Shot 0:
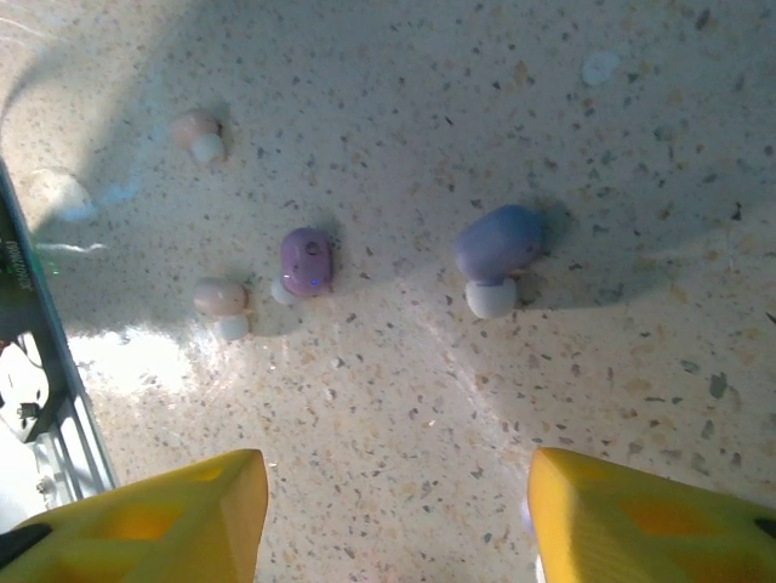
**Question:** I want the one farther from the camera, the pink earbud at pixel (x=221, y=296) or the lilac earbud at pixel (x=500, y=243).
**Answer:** the pink earbud

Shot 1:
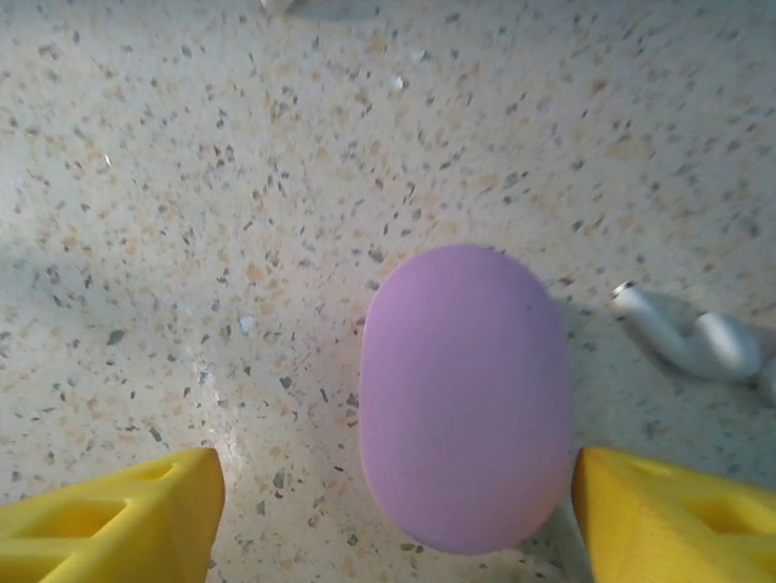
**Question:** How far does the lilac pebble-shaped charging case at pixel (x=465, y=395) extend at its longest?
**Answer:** approx. 5.9 centimeters

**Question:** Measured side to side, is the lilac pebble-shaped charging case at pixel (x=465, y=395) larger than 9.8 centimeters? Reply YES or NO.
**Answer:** NO

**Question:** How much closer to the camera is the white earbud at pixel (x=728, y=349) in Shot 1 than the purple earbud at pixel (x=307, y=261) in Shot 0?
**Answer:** 4.2 centimeters

